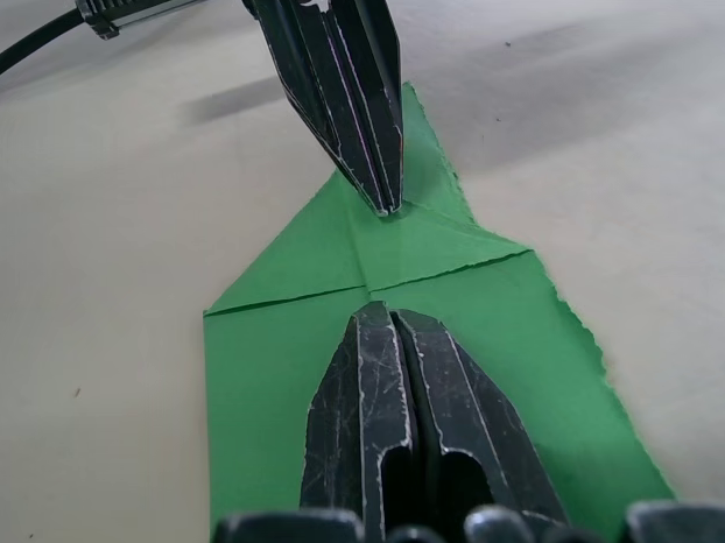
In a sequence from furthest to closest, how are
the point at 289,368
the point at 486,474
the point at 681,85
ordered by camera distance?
the point at 681,85, the point at 289,368, the point at 486,474

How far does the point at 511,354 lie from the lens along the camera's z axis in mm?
100

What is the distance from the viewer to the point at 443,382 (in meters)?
0.070

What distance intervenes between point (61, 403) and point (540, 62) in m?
0.169

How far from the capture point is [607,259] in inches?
4.17

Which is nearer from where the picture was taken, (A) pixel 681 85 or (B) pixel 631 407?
(B) pixel 631 407

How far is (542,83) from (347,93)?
0.209ft

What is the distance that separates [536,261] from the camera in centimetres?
11.0

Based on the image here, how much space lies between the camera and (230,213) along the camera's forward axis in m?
0.137

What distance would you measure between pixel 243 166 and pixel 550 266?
0.320 ft

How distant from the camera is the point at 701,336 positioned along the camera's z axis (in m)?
0.095

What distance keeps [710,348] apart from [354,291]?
0.078 m

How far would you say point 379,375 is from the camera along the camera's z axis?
7.0 cm

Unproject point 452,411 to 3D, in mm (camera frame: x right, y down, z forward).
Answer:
(13, 20, 65)

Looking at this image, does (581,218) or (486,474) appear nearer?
(486,474)

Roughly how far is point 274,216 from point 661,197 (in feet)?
0.337

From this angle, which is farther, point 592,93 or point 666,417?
point 592,93

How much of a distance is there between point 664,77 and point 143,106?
17.7 centimetres

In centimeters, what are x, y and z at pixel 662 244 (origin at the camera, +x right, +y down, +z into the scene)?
(7.1, -0.6, 10.6)

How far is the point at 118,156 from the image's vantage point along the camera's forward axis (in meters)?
0.159

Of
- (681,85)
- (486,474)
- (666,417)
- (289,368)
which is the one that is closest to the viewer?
(486,474)

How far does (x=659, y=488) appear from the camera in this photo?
83 millimetres

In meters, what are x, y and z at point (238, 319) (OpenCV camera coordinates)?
(-0.032, 0.012, 0.118)
